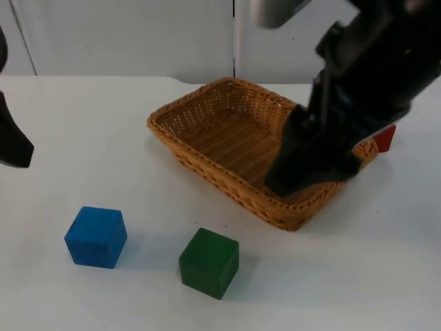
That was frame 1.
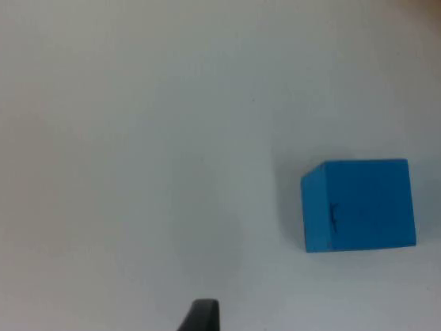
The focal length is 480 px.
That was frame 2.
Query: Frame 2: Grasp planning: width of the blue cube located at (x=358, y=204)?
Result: 66 millimeters
